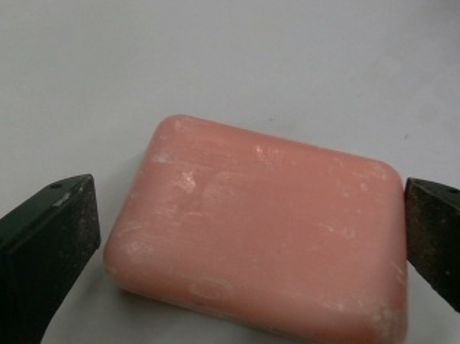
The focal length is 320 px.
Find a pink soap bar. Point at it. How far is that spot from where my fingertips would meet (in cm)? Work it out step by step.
Where the fingertips would meet: at (241, 190), depth ≈ 11.4 cm
Pink soap bar: at (256, 238), depth ≈ 7.9 cm
Forward = object depth - fingertip depth = 7.9 - 11.4 = -3.5 cm
Right of the fingertips ≈ 0.1 cm
Down from the fingertips ≈ 1.0 cm
Total distance = √(forward² + right² + down²) = √((-3.5)² + 0.1² + 1.0²) = 3.6 cm
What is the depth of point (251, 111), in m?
0.136
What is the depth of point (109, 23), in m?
0.158
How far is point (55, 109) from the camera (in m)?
0.130
